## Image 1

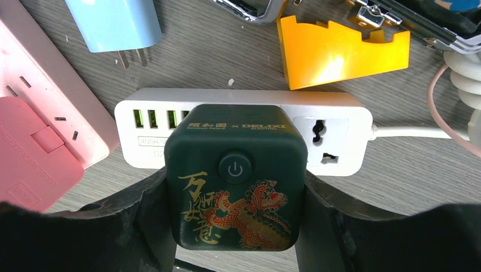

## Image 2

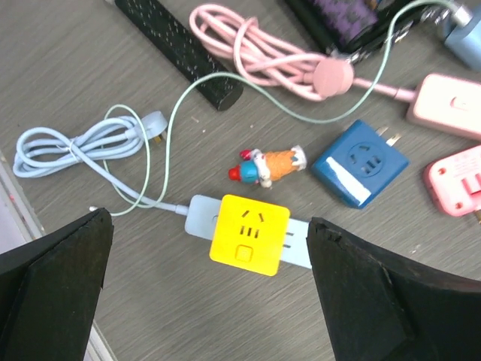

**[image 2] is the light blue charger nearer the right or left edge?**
right

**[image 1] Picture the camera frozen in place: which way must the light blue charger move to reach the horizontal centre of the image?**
right

